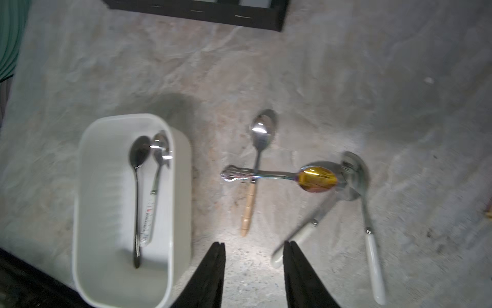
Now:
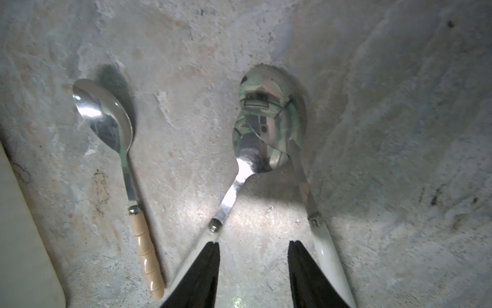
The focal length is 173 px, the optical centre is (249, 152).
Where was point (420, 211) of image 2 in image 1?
[421, 239]
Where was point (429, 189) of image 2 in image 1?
[426, 228]
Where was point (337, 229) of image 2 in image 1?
[377, 240]
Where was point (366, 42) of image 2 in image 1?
[398, 154]
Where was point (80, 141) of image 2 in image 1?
[240, 163]
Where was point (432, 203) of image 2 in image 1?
[427, 235]
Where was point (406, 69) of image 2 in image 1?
[415, 170]
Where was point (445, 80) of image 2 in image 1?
[433, 179]
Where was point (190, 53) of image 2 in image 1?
[315, 138]
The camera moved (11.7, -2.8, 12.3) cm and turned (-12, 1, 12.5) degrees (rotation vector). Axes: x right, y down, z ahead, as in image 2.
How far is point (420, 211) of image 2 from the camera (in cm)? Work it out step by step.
Same point in image 1: (421, 239)
Lens distortion: small, but non-square pixels can throw off triangulation
Depth ≈ 10.6 cm
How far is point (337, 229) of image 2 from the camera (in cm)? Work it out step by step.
Same point in image 1: (377, 240)
Lens distortion: small, but non-square pixels can throw off triangulation
Depth ≈ 11.7 cm
